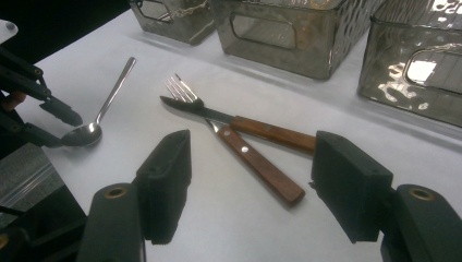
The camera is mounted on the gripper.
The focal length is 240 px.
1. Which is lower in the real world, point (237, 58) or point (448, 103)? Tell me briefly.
It's point (237, 58).
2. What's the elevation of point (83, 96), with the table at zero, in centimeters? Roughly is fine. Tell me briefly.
Its height is 0 cm.
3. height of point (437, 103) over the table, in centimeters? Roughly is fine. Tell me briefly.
It's 2 cm up.
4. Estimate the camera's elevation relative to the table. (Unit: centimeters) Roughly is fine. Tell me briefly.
The camera is at 18 cm.
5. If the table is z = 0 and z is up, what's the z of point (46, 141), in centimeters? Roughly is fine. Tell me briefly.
Its height is 3 cm.
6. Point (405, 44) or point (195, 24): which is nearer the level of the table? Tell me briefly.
It's point (195, 24).
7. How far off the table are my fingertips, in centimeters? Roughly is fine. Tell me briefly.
I'd estimate 9 cm.
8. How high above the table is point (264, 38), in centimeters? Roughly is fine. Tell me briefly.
Its height is 4 cm.
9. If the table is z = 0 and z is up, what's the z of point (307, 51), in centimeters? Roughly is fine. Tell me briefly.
Its height is 4 cm.
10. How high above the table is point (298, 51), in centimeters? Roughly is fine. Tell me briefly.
Its height is 3 cm.
